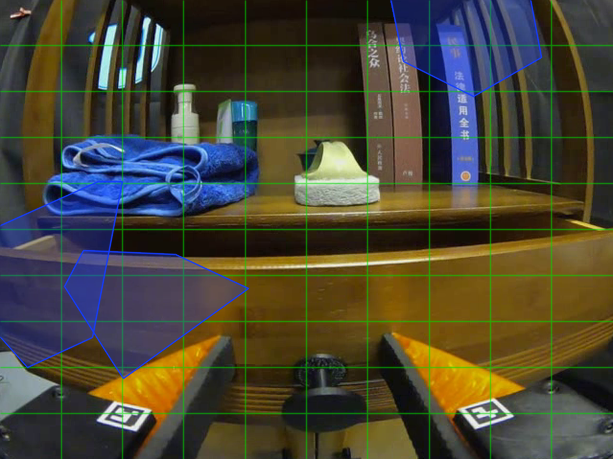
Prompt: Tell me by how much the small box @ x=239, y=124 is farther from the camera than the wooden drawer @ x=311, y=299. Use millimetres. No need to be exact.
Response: About 273 millimeters further away.

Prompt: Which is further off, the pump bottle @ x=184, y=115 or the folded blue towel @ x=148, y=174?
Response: The pump bottle, it's more distant.

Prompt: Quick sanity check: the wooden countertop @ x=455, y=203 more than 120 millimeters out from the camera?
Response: yes

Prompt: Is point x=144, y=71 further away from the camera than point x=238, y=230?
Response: yes

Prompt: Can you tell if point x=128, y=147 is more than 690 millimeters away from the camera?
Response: no

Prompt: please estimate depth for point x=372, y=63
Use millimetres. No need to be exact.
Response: Close to 351 millimeters.

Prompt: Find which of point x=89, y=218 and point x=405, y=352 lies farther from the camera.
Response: Point x=89, y=218 sits farther back.

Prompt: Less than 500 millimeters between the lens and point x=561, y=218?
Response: yes

